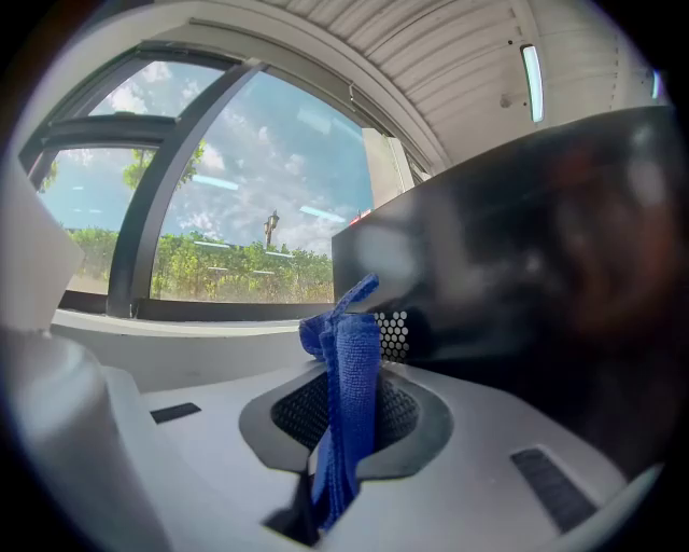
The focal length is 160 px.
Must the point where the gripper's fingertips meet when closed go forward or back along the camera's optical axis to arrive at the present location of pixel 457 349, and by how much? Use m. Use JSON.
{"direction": "back", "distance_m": 0.044}

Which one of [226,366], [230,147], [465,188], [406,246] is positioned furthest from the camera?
[230,147]

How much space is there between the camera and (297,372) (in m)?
0.083

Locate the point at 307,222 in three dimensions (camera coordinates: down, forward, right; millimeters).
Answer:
(-282, 769, -202)

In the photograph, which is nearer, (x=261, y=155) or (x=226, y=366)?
(x=226, y=366)

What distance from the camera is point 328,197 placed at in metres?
0.884

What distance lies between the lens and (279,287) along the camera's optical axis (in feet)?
2.094

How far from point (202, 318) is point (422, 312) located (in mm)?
505

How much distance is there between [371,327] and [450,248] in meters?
0.053

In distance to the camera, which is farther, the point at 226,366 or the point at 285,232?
the point at 285,232

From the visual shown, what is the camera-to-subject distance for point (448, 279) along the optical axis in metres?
0.069

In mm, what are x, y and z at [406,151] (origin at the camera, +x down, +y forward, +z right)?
(-1549, 1613, 703)

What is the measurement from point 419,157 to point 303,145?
183.5 cm

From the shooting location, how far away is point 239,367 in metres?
0.165

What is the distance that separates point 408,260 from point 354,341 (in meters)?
0.051

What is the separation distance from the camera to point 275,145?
0.673 m

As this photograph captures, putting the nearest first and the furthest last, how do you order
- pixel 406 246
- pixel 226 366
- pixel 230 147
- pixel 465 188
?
pixel 465 188 → pixel 406 246 → pixel 226 366 → pixel 230 147

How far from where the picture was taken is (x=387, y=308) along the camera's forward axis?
0.094m

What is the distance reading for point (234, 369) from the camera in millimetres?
160

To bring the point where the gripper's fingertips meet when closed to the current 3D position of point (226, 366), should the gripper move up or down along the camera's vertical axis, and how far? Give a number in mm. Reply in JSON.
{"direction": "down", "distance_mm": 51}

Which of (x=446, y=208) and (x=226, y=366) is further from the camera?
(x=226, y=366)

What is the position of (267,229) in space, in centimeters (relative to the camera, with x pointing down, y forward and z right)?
(-21.3, 63.0, -34.0)

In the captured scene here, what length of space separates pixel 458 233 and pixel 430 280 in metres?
0.026

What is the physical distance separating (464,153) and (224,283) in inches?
145.85

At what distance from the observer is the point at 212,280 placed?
1.502 feet

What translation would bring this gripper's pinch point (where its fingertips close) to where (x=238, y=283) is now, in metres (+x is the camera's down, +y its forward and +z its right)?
(-0.041, 0.416, -0.388)

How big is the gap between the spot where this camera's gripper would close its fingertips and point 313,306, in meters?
0.485
